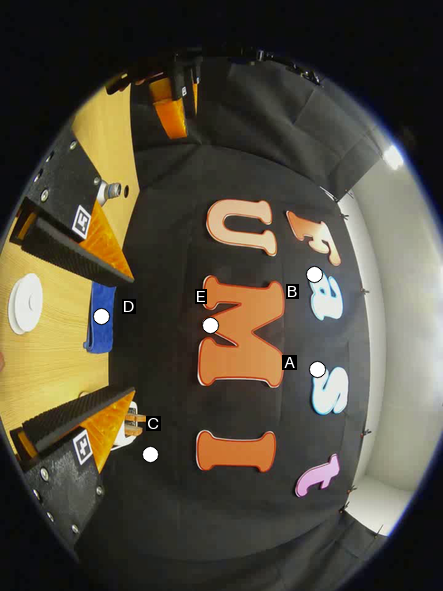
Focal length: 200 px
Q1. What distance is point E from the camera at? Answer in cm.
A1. Looking through the camera, point E is about 58.3cm away.

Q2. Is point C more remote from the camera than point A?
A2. No.

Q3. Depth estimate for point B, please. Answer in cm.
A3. From where the picture was taken, point B is about 75.0cm away.

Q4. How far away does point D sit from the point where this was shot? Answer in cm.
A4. As far as I can tell, point D is 50.3cm from the camera.

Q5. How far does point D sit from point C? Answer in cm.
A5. The distance of point C from point D is about 47.9cm.

